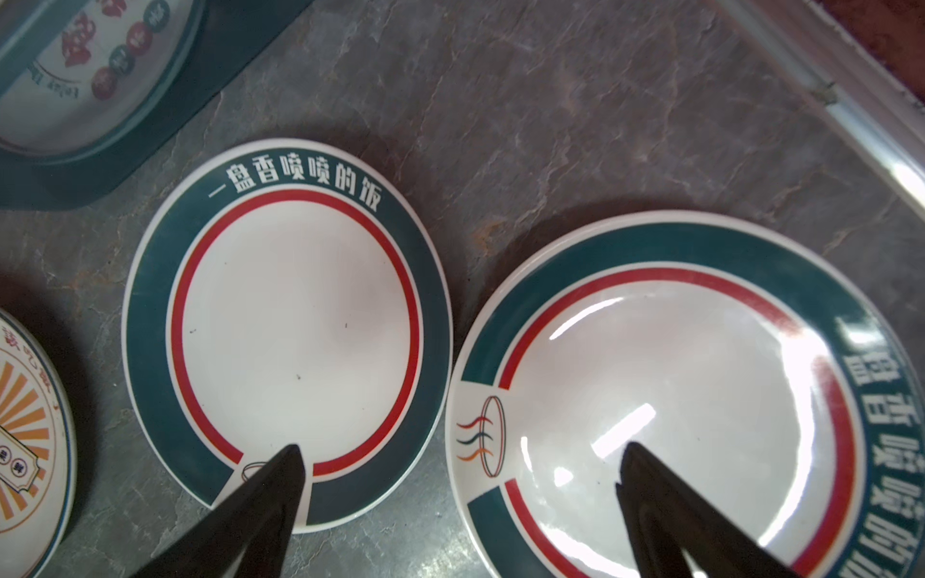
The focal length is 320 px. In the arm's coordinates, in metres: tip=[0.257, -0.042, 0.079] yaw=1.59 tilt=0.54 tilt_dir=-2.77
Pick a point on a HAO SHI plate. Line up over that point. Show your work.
HAO SHI plate: at (287, 323)
Spot straight below the gripper: (478, 401)
Gap right in the picture ≈ -0.104 m
Gap up in the picture ≈ 0.031 m
Picture right, in the arm's axes = (cos(yaw), sin(yaw)) = (cos(1.59), sin(1.59)) = (-0.019, 1.000)
Picture up, in the arm's axes = (-sin(yaw), cos(yaw)) = (-1.000, -0.019)
Move = gap right * picture right + gap up * picture up = -0.104 * (-0.019, 1.000) + 0.031 * (-1.000, -0.019) = (-0.029, -0.105) m
Target = tip + move = (0.257, -0.042) + (-0.029, -0.105) = (0.228, -0.147) m
Length of the move = sqrt((-0.029)^2 + (-0.105)^2) = 0.109 m
Lined up before the move (within 0.02 m)? 0.109 >= 0.02, so no
